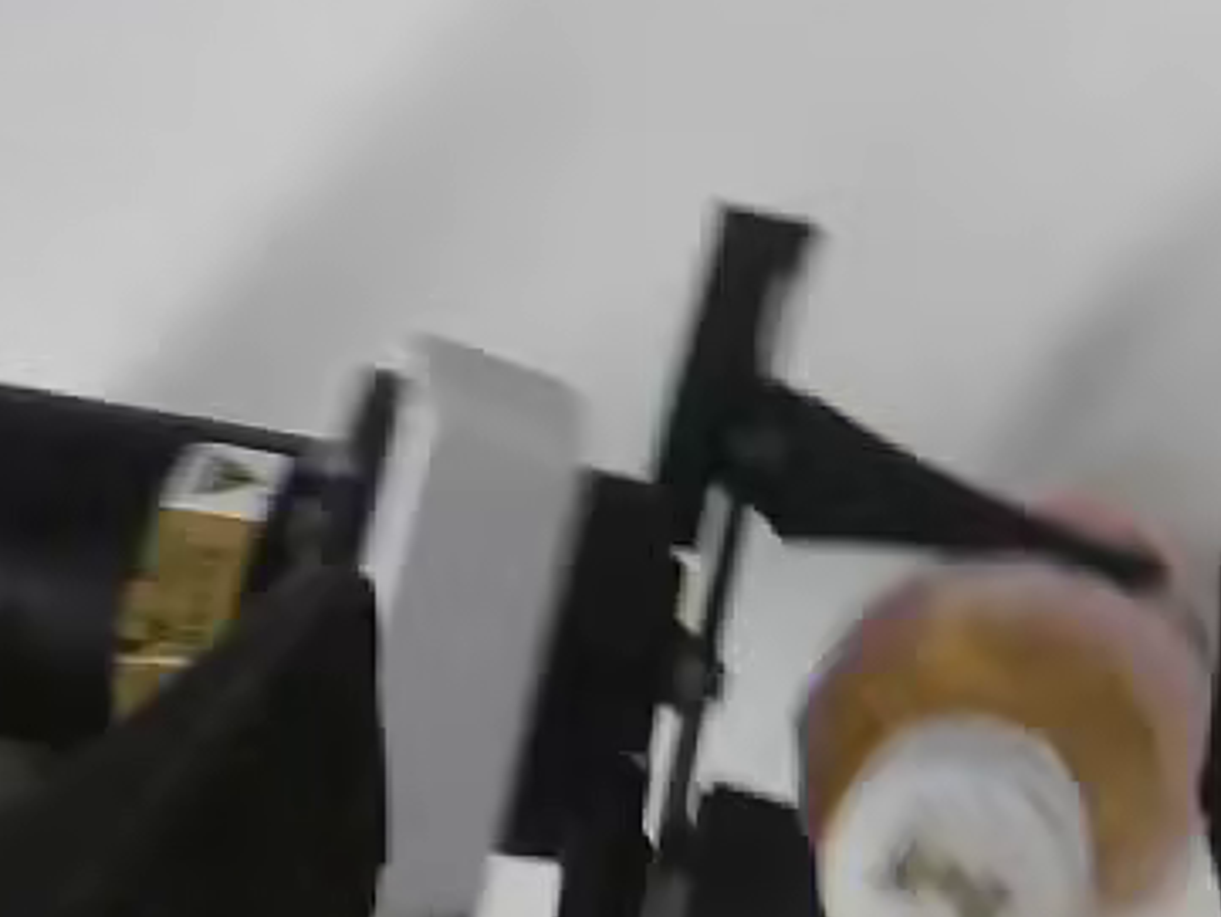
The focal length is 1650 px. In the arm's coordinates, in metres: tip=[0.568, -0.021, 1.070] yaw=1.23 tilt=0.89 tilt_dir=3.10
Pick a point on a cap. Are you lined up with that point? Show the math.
Cap: pixel (962, 864)
Spot straight below the gripper: (1035, 827)
Offset right in the picture ≈ -0.009 m
Offset up in the picture ≈ -0.004 m
Picture right, in the arm's axes = (cos(yaw), sin(yaw)) = (cos(1.23), sin(1.23)) = (0.334, 0.942)
Picture up, in the arm's axes = (-sin(yaw), cos(yaw)) = (-0.942, 0.334)
Move = offset right × picture right + offset up × picture up = -0.009 × (0.334, 0.942) + (-0.004) × (-0.942, 0.334) = (0.001, -0.010) m
Target = tip + move = (0.568, -0.021) + (0.001, -0.010) = (0.569, -0.031) m
Length of the move = √(0.001² + (-0.010)²) = 0.010 m
Lined up (within 0.02 m)? 0.010 < 0.02, so yes
